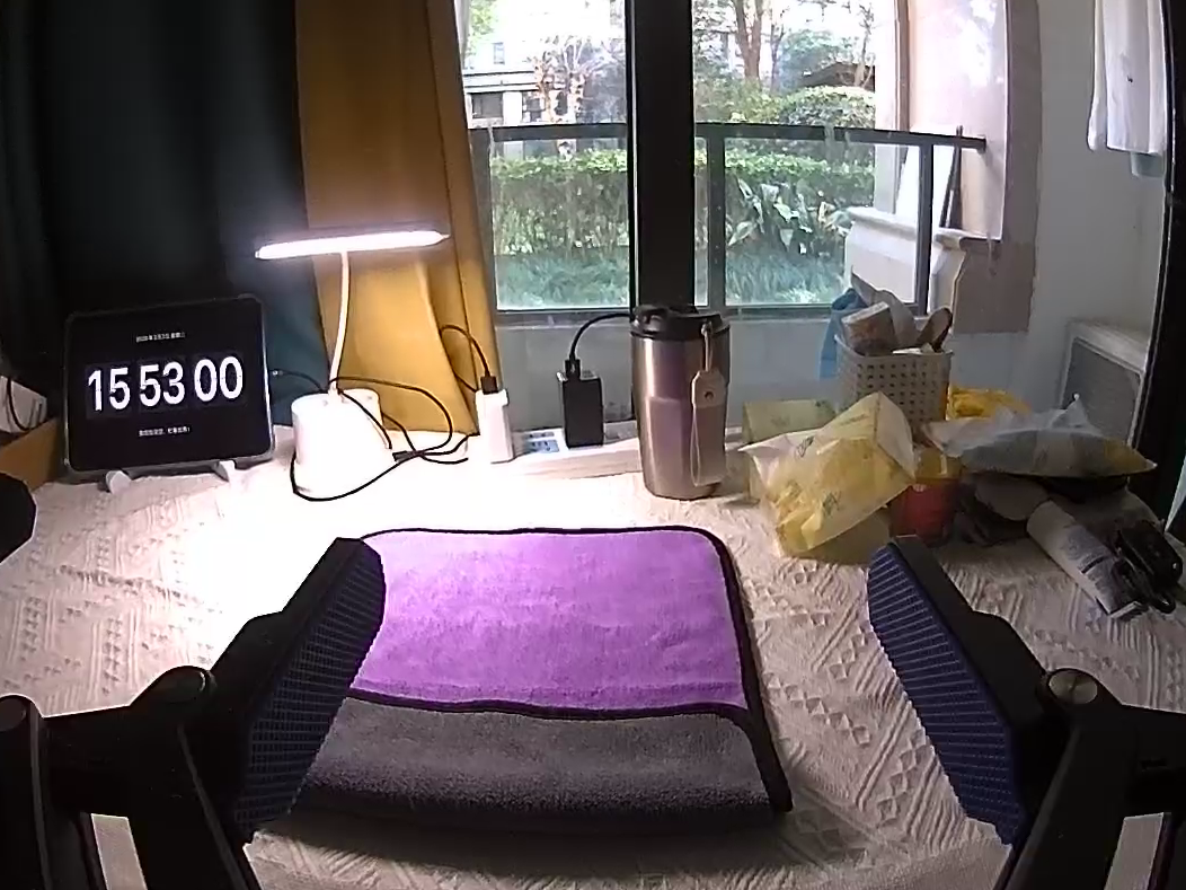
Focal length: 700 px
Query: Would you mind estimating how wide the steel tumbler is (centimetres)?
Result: Approximately 8cm
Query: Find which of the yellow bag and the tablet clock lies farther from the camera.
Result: The tablet clock
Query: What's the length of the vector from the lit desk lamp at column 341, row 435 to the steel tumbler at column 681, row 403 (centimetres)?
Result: Approximately 34cm
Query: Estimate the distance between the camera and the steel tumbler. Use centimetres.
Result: Approximately 58cm
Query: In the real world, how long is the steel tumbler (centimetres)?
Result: Approximately 17cm
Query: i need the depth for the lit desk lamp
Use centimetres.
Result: Approximately 64cm
